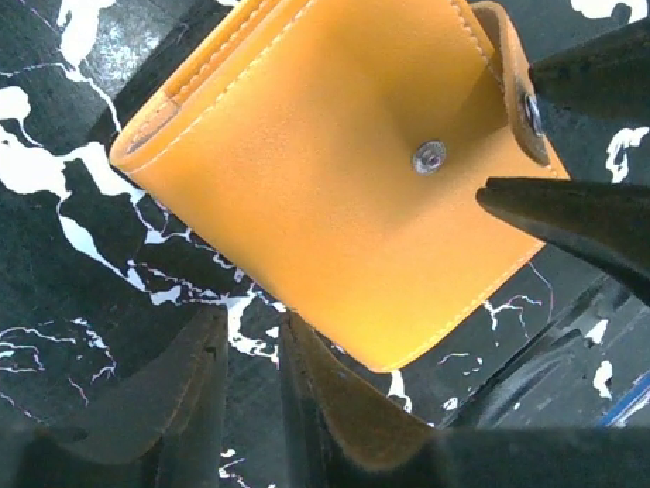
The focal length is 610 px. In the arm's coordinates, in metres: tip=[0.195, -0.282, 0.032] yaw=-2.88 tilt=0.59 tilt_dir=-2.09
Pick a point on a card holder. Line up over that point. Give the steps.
Card holder: pixel (320, 138)
Spot straight below the gripper: (224, 292)
Error right in the picture ≈ 0.013 m
Error up in the picture ≈ 0.046 m
Picture right, in the arm's axes = (cos(yaw), sin(yaw)) = (cos(-2.88), sin(-2.88)) = (-0.966, -0.259)
Picture up, in the arm's axes = (-sin(yaw), cos(yaw)) = (0.259, -0.966)
Move = error right · picture right + error up · picture up = 0.013 · (-0.966, -0.259) + 0.046 · (0.259, -0.966) = (-0.001, -0.048) m
New position = tip + move = (0.195, -0.282) + (-0.001, -0.048) = (0.194, -0.330) m
Distance to move = √((-0.001)² + (-0.048)²) = 0.048 m
Lined up to begin with (within 0.02 m)? 0.048 ≥ 0.02, so no
